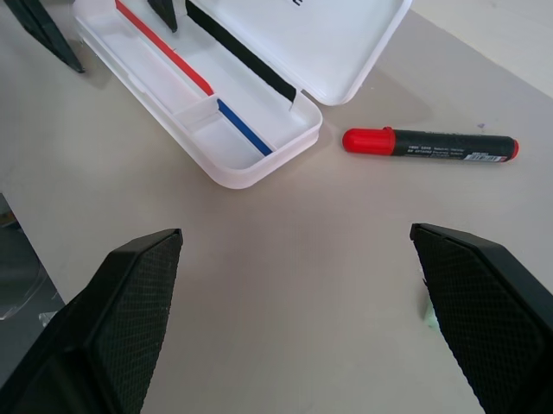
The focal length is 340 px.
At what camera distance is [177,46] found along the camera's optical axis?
10.10 inches

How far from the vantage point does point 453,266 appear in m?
0.080

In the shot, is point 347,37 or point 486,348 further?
point 347,37

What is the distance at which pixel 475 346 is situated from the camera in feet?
0.230

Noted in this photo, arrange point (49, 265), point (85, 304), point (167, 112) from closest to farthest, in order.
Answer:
point (85, 304) → point (49, 265) → point (167, 112)

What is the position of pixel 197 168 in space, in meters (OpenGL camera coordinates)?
(-0.045, 0.022, -0.204)

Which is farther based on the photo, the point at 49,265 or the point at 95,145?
the point at 95,145

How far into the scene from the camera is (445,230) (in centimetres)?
8.9

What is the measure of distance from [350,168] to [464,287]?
15.2 cm

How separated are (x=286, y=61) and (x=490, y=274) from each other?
0.643 ft

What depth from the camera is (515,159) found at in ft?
0.804

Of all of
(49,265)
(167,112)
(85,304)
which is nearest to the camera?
(85,304)

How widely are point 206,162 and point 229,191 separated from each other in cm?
2.1

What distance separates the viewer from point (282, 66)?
22.7cm

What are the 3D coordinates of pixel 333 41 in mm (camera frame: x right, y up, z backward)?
(36, 97, -200)

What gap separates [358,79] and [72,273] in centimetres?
18.7

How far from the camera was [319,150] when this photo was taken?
0.737ft

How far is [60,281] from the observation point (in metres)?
0.165

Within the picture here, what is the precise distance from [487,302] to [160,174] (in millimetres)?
175

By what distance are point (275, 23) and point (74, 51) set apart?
0.147 meters

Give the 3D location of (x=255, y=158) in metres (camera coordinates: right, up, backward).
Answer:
(-0.011, 0.030, -0.213)

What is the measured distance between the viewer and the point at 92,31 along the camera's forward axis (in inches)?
9.95

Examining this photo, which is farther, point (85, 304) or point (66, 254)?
point (66, 254)
